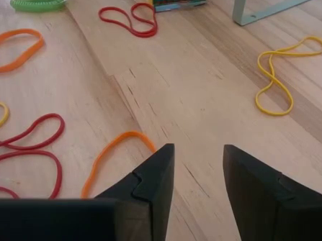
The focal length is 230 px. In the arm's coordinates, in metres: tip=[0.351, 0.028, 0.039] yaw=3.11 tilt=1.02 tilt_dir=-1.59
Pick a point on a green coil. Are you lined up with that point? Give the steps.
Green coil: at (38, 1)
Going straight down, the gripper lands at: (198, 193)
Error right in the image ≈ -0.195 m
Error up in the image ≈ 0.240 m
Image right, in the arm's axes = (cos(yaw), sin(yaw)) = (cos(3.11), sin(3.11)) = (-1.000, 0.032)
Image up, in the arm's axes = (-sin(yaw), cos(yaw)) = (-0.032, -1.000)
Move = error right × image right + error up × image up = -0.195 × (-1.000, 0.032) + 0.240 × (-0.032, -1.000) = (0.187, -0.246) m
Target = tip + move = (0.351, 0.028) + (0.187, -0.246) = (0.538, -0.218) m
Distance to move = √(0.187² + (-0.246)²) = 0.309 m
Lined up (within 0.02 m)? 0.309 ≥ 0.02, so no
